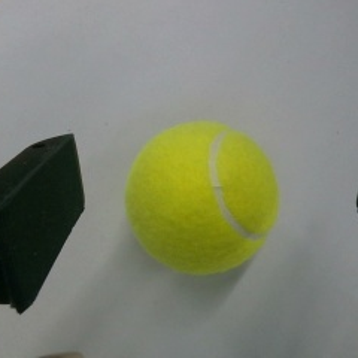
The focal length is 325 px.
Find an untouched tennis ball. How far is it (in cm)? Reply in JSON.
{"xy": [203, 197], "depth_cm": 11.2}
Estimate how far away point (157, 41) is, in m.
0.209
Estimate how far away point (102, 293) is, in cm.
15.5
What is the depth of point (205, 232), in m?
0.114
